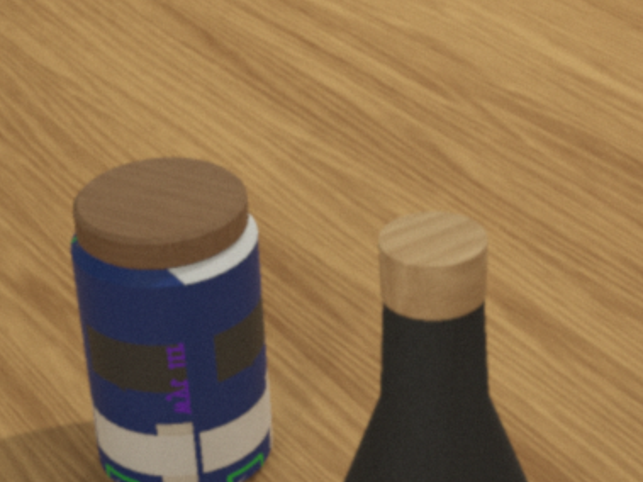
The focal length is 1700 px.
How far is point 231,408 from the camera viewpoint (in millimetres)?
717

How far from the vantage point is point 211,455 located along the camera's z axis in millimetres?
722

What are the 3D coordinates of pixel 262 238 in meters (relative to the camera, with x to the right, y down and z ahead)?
(-0.032, -0.001, 0.931)

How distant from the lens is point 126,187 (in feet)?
2.318

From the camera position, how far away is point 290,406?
2.610ft

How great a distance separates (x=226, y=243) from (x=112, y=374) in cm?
7.6

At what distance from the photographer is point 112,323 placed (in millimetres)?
691

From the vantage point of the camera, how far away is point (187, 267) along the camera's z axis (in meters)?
0.679

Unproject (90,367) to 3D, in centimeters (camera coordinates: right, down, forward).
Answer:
(-9.8, 5.4, 72.1)

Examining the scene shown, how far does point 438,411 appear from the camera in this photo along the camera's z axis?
47.9cm

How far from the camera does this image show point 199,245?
2.215 feet

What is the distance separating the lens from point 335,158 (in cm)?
100.7

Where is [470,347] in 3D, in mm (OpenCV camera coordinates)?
(42, 29, 474)
